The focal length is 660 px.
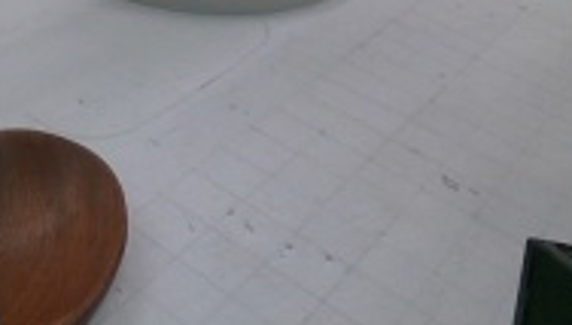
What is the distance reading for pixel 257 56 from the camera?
1.076ft

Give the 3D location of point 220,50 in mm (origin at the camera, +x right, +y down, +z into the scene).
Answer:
(-33, -54, 326)

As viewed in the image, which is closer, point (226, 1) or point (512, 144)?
point (512, 144)

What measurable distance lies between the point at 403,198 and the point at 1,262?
0.15m

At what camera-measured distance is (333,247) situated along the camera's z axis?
0.24 meters

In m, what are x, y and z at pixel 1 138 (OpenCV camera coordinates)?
(-0.101, -0.009, 0.225)

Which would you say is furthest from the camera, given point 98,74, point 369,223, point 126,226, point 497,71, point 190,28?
point 497,71

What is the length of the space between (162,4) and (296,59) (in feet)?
0.25

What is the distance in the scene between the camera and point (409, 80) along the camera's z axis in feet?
1.11

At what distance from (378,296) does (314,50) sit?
15.5cm

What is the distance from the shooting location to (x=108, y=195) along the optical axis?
21.8 centimetres

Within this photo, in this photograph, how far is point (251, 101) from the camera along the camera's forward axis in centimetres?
29.8

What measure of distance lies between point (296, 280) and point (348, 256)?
0.078 ft

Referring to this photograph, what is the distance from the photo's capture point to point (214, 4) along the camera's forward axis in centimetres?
34.8

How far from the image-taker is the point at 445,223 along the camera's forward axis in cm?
26.3

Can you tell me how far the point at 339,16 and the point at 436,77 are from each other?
6.5 centimetres

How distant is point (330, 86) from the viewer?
320mm

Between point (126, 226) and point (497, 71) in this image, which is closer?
point (126, 226)

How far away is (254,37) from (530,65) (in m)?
0.15

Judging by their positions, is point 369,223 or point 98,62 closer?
point 369,223

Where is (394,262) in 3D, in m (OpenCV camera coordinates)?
(0.038, 0.036, 0.241)

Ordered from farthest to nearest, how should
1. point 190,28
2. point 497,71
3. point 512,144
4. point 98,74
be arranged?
point 497,71, point 190,28, point 512,144, point 98,74

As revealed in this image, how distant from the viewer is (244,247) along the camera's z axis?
9.08 inches
